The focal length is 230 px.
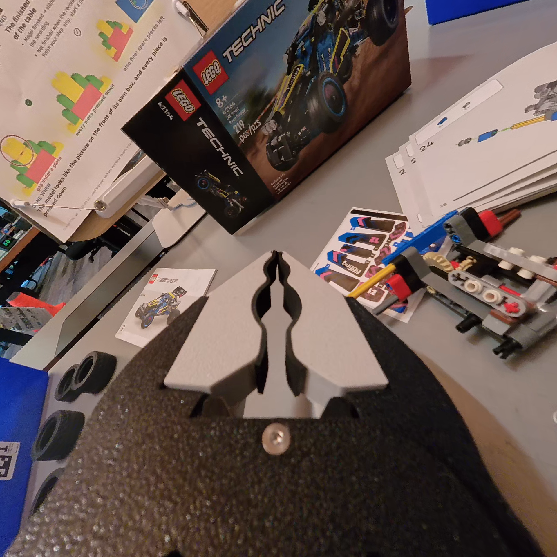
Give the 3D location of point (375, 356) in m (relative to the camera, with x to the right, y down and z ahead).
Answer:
(0.030, 0.024, 0.072)

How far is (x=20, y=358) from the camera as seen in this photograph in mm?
464

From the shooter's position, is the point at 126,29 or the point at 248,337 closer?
the point at 248,337

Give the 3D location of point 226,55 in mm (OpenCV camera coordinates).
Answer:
(-41, -173, 181)

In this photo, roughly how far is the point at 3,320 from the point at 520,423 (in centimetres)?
292.7

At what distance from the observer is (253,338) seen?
7.8 cm

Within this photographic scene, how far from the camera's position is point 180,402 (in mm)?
60

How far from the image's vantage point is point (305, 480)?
0.145ft

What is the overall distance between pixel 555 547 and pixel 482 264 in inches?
4.31

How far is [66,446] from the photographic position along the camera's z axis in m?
0.23

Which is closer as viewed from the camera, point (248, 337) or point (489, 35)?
point (248, 337)

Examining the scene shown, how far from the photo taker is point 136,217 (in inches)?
107.31

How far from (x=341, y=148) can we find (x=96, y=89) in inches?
10.69

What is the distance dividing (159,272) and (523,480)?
36.4 cm

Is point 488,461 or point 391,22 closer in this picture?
point 488,461

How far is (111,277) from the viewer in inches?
17.11

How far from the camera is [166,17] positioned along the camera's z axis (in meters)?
0.25
